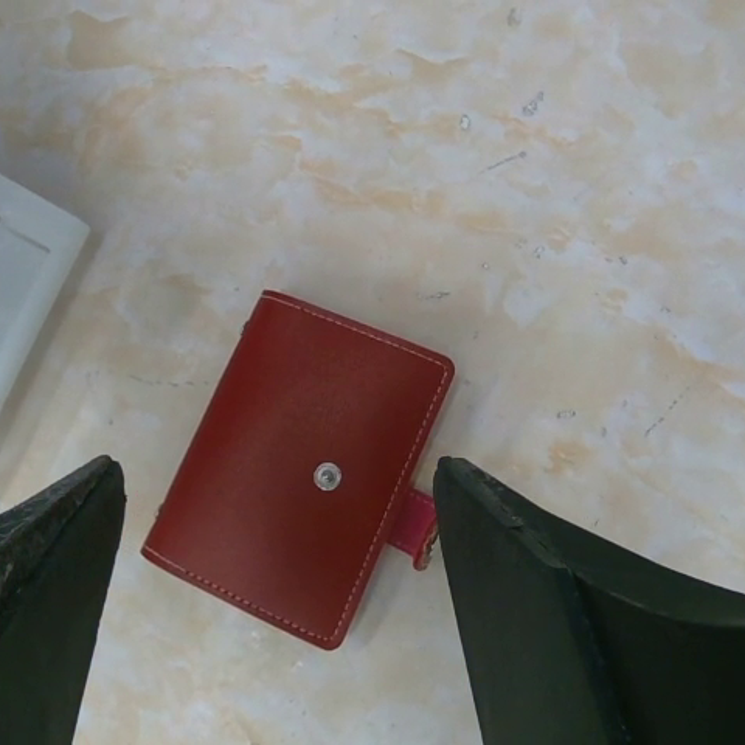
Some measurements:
[request] Does the direction the gripper faces take it within 3.8cm of the red card holder at (292, 497)? (Y/N)
[reply] N
[request] Along the approach direction, how far must the gripper still advance to reach the red card holder at (292, 497)? Roughly is fine.
[reply] about 3cm
